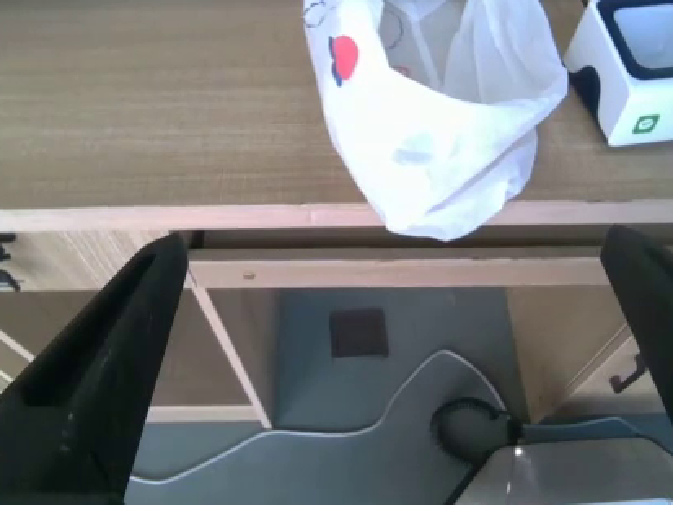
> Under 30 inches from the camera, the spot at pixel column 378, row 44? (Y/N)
Y
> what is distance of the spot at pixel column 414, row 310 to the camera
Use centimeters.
113.5 centimeters
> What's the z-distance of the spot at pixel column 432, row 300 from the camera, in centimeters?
116.1 centimeters
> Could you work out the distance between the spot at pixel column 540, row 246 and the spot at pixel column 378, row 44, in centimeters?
28.2 centimeters
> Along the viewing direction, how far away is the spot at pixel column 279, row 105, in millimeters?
472 millimeters
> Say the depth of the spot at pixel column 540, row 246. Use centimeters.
51.0 centimeters
